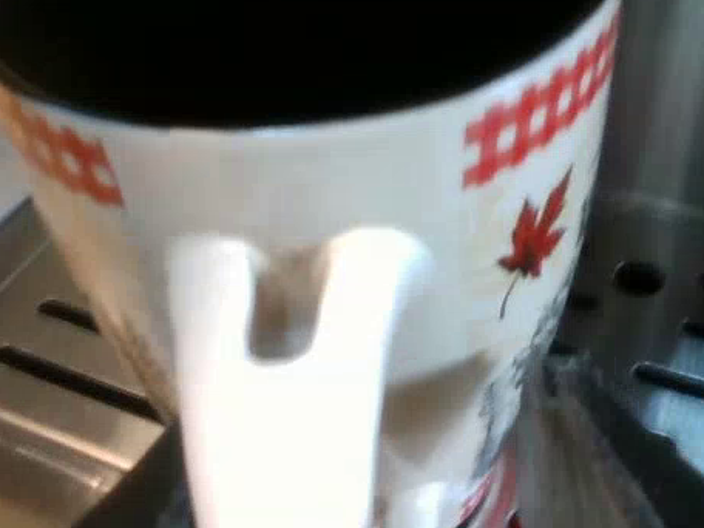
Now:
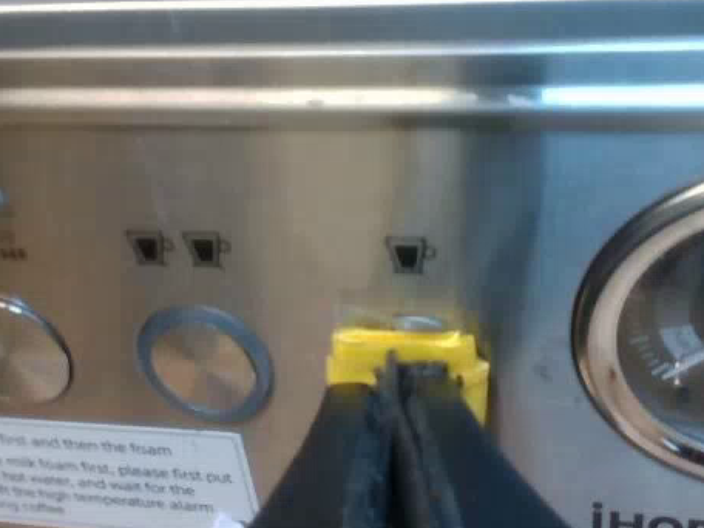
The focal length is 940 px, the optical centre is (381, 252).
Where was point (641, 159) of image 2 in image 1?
out of view
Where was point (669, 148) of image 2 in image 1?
out of view
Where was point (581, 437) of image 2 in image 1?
out of view
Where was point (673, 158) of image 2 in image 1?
out of view
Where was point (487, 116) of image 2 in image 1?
out of view
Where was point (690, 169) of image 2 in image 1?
out of view
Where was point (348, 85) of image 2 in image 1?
out of view
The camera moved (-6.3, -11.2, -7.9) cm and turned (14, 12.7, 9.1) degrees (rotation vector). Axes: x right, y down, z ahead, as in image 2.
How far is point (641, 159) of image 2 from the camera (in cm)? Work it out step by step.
Match in image 1: out of view, so can't triangulate
Estimated depth ≈ 16.9 cm
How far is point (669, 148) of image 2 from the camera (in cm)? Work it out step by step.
Match in image 1: out of view, so can't triangulate
Estimated depth ≈ 16.8 cm
